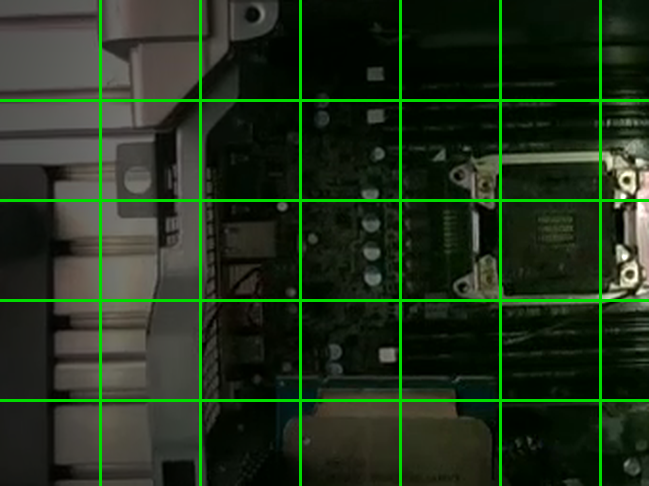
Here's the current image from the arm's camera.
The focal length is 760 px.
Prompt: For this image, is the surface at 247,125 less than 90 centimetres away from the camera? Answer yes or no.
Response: Yes.

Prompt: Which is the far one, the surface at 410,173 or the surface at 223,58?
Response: The surface at 410,173.

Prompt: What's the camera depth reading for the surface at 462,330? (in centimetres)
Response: 38.1 centimetres.

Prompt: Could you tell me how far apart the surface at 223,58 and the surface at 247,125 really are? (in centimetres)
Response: 13.7 centimetres.

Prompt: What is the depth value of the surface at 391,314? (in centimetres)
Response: 38.2 centimetres.

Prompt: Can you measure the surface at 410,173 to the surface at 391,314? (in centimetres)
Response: 7.1 centimetres.

